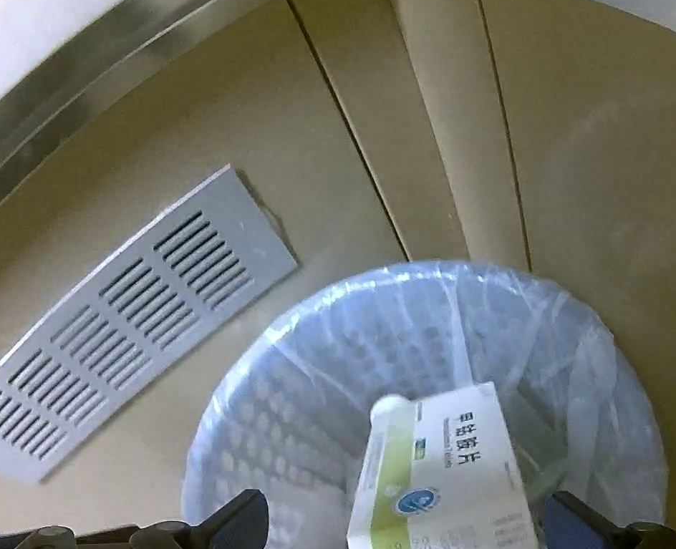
Relative to the camera, pixel 172,229 sits at a depth of 25.6 cm.
Along the camera's viewing axis, pixel 583,175 is 18.7 cm out.
The z-distance from the camera to pixel 77,112 is 20.2 cm.
The distance between the lens and pixel 149,270 is 26.3 cm.
Between pixel 59,210 and pixel 389,249, the distance is 19.5 cm.
Measured point to point, pixel 149,270 and pixel 77,112 are 9.2 cm apart.
